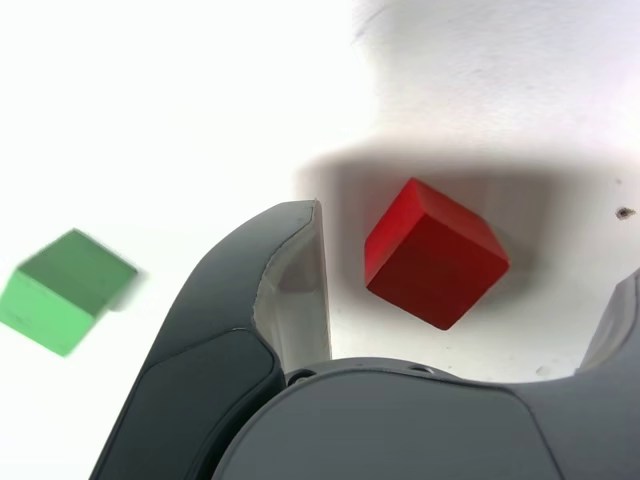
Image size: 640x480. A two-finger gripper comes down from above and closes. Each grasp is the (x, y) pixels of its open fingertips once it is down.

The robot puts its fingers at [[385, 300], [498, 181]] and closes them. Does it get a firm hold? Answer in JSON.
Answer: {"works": true}

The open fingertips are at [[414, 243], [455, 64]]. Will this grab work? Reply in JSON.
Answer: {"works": false, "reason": "finger_hits_object"}

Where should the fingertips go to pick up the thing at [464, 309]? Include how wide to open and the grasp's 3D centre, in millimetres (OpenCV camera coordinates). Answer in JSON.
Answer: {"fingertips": [[348, 285], [517, 183]], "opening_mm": 86, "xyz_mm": [48, -1, 173]}

